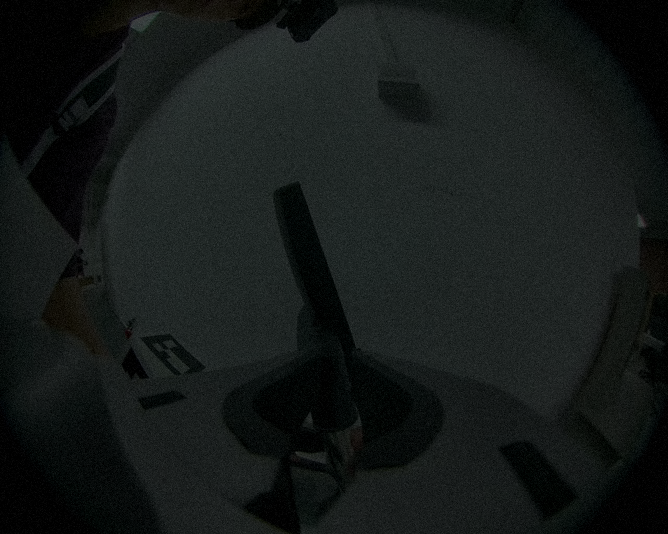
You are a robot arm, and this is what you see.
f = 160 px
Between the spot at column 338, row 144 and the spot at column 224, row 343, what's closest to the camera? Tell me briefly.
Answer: The spot at column 338, row 144, it seems.
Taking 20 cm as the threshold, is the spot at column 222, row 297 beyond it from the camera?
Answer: Yes
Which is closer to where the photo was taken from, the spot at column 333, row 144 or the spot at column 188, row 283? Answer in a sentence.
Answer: The spot at column 333, row 144 is nearer the lens.
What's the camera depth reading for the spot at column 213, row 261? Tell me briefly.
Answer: Estimated at 35.5 cm.
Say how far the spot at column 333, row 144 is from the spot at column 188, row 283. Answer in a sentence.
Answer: I'd say 55.7 cm.
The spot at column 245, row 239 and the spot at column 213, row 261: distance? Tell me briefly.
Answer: Roughly 12.8 cm.
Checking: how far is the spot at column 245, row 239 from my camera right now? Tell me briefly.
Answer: Close to 33.0 cm.
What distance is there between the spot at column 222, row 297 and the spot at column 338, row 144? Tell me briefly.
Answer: Around 45.0 cm, point to point.
